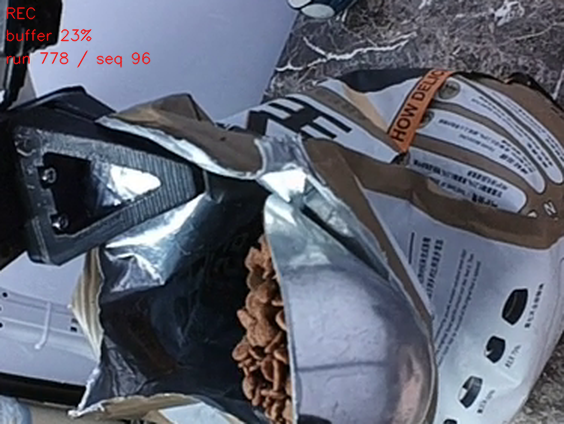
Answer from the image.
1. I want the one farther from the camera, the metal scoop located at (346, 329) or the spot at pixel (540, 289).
the spot at pixel (540, 289)
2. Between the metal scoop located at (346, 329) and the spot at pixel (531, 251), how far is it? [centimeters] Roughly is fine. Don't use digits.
twelve centimetres
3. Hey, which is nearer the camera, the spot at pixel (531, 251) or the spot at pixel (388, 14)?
the spot at pixel (531, 251)
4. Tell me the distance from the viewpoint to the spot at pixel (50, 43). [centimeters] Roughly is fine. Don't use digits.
twenty centimetres
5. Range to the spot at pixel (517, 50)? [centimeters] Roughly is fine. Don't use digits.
thirty-nine centimetres
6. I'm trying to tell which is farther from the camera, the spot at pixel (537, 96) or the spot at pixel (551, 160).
the spot at pixel (537, 96)
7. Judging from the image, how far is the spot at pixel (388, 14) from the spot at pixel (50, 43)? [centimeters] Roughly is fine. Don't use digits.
forty-five centimetres
